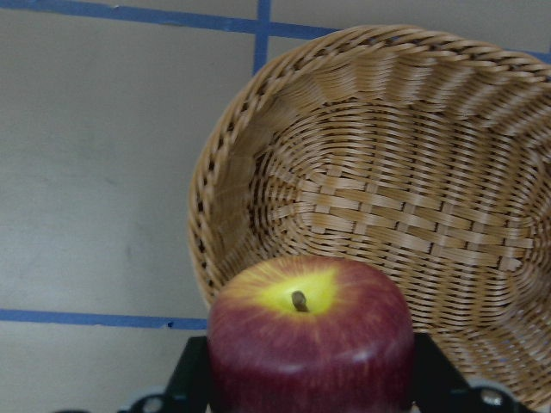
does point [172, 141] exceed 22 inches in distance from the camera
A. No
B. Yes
A. No
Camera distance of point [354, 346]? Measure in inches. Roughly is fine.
5 inches.
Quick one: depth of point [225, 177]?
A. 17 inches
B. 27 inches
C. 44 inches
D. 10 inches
D. 10 inches
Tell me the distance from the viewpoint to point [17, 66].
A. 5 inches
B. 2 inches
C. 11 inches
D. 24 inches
C. 11 inches
